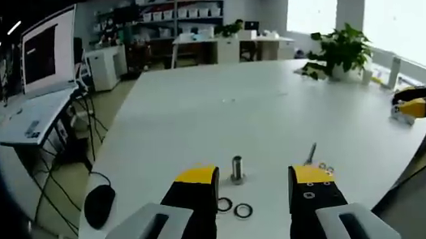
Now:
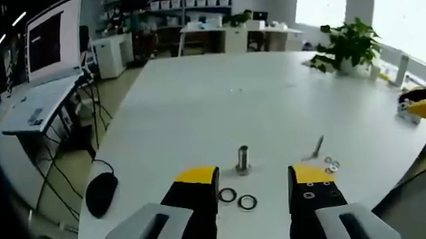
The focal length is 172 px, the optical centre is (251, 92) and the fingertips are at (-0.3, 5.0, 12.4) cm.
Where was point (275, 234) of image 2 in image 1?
out of view
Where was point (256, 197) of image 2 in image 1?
[252, 205]
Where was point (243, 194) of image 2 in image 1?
[239, 202]
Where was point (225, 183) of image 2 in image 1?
[221, 192]
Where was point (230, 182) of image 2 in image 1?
[225, 192]
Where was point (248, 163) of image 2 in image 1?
[242, 172]
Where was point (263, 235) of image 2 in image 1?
out of view
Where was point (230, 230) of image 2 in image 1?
[227, 237]
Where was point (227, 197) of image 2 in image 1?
[223, 206]
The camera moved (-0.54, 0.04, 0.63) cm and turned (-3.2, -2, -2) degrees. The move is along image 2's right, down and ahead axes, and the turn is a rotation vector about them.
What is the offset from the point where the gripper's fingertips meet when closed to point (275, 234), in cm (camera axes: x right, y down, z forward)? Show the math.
In image 1: out of view, so can't triangulate
Depth ≈ 20.1 cm
Right of the camera ≈ 3.8 cm
Down from the camera ≈ 22.6 cm
From the fingertips = (right, down, depth) − fingertips = (3.8, 22.6, 20.1) − (-0.3, 5.0, 12.4) = (4.1, 17.6, 7.7) cm
Between the fingers? no
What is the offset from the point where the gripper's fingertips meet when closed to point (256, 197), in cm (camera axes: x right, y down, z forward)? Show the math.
In image 1: (252, 205)
Lens distortion: too large to triangulate
Depth ≈ 27.0 cm
Right of the camera ≈ 1.0 cm
Down from the camera ≈ 19.1 cm
From the fingertips = (right, down, depth) − fingertips = (1.0, 19.1, 27.0) − (-0.3, 5.0, 12.4) = (1.3, 14.1, 14.6) cm
Between the fingers? no
